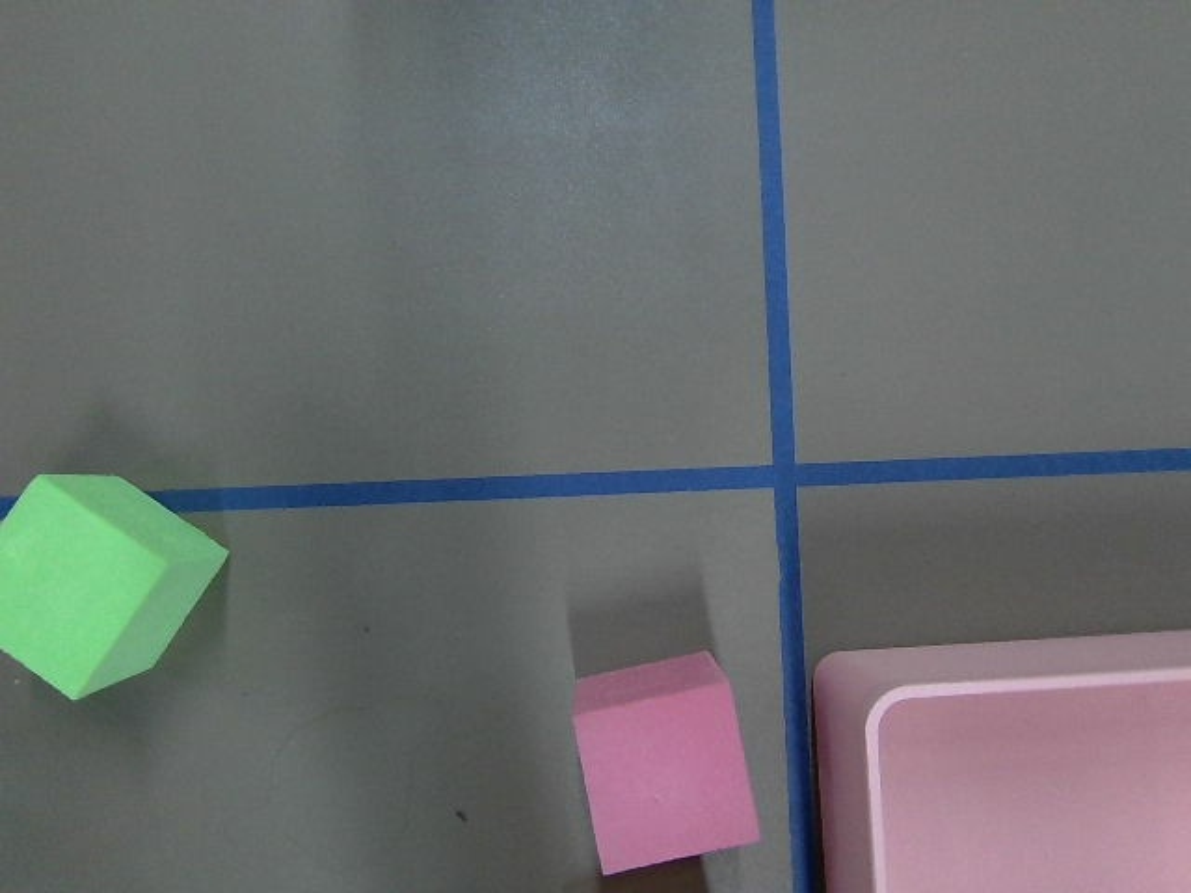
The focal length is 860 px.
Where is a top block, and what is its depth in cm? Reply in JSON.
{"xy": [105, 572], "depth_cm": 31.8}
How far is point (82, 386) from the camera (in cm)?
38.1
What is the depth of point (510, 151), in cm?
38.8
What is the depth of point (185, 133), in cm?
38.6
